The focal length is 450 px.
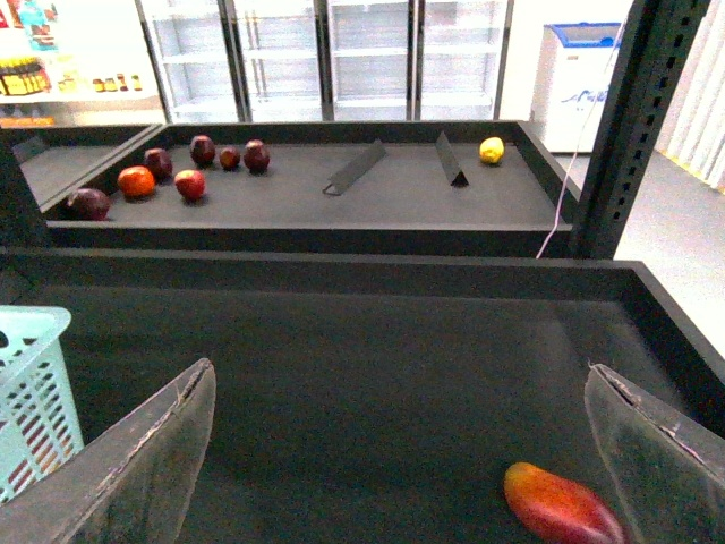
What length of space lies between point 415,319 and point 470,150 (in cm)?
83.8

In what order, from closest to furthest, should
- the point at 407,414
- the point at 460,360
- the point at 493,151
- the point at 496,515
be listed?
the point at 496,515
the point at 407,414
the point at 460,360
the point at 493,151

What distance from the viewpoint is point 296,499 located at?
493 millimetres

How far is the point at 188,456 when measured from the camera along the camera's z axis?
8.5 cm

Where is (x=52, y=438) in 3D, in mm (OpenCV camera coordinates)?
(-310, 161, 447)

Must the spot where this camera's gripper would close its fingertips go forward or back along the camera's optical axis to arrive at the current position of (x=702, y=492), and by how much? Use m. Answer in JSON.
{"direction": "back", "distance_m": 0.031}

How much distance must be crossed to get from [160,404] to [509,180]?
1.218m

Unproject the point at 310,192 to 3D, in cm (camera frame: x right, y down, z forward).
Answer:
(-13.3, -21.9, 115.8)

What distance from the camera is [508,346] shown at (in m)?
0.691

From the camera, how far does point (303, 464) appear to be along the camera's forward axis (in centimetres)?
52.9

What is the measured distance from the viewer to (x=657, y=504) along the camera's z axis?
0.079m

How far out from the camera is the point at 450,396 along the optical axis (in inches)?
24.11

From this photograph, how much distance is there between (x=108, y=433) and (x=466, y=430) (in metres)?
0.543

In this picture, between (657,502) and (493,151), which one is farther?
(493,151)

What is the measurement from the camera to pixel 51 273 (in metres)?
0.847

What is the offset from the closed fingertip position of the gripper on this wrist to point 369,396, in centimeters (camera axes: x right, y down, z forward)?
(0.2, 13.9, 51.5)

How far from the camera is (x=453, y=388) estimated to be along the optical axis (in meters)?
0.624

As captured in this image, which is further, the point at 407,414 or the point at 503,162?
the point at 503,162

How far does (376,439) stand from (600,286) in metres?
0.470

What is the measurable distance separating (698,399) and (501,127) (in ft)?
3.495

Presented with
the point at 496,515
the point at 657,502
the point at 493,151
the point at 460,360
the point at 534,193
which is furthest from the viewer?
the point at 493,151

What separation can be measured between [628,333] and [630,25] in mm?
449

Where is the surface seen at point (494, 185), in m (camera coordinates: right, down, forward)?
(0.340, -0.238, 1.163)

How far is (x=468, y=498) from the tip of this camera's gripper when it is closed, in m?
0.452

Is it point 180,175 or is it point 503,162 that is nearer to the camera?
point 180,175

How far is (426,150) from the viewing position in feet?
4.642

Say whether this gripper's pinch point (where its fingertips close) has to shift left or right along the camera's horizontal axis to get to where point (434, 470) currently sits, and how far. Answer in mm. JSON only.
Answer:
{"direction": "right", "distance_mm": 74}
